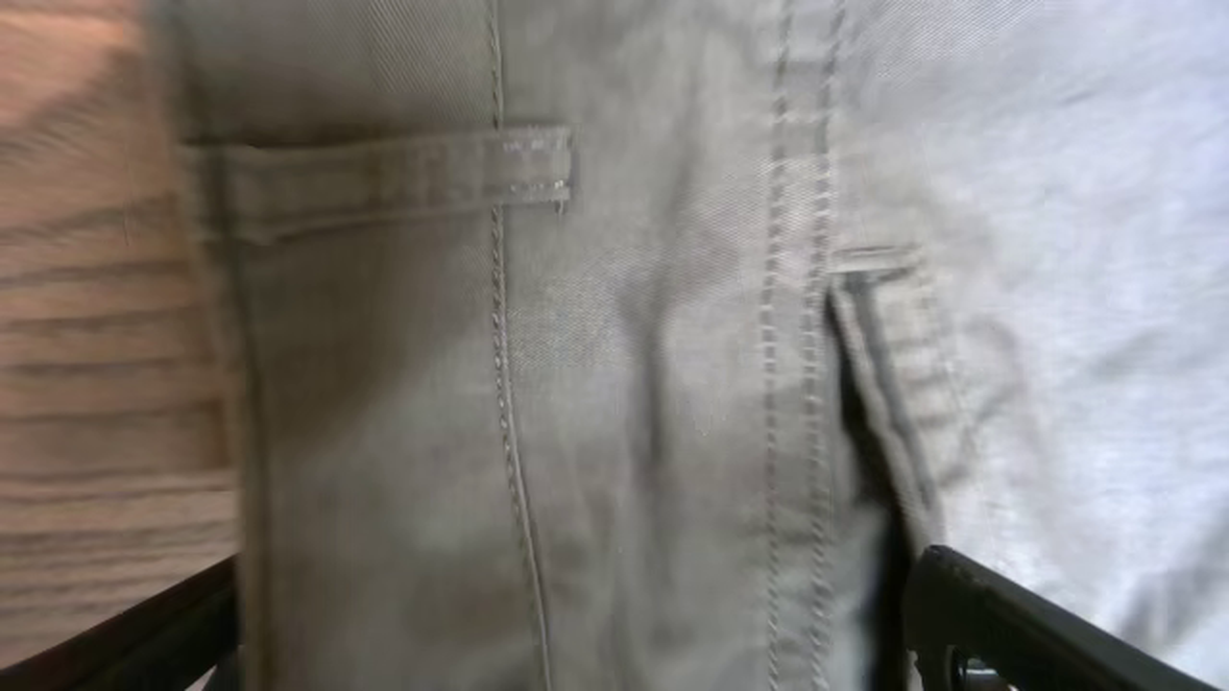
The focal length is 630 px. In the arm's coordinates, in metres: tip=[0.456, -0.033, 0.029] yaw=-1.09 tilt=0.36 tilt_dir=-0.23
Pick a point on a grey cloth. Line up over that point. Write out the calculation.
Grey cloth: at (569, 212)
Spot straight below the gripper: (582, 503)
Gap right in the image ≈ -0.001 m
Gap up in the image ≈ 0.054 m
Image right, in the arm's axes = (cos(yaw), sin(yaw)) = (cos(-1.09), sin(-1.09)) = (0.462, -0.887)
Image up, in the arm's axes = (-sin(yaw), cos(yaw)) = (0.887, 0.462)
Move = gap right × image right + gap up × image up = -0.001 × (0.462, -0.887) + 0.054 × (0.887, 0.462) = (0.047, 0.026) m
Goal = tip + move = (0.456, -0.033) + (0.047, 0.026) = (0.503, -0.007) m
Length of the move = √(0.047² + 0.026²) = 0.054 m
Lined up already (within 0.02 m)? 0.054 ≥ 0.02, so no
